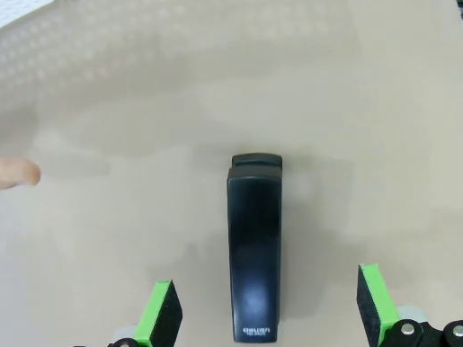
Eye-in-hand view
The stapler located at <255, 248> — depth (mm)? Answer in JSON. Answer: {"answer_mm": 171}
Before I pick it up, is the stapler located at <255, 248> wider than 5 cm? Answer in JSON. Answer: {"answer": false}
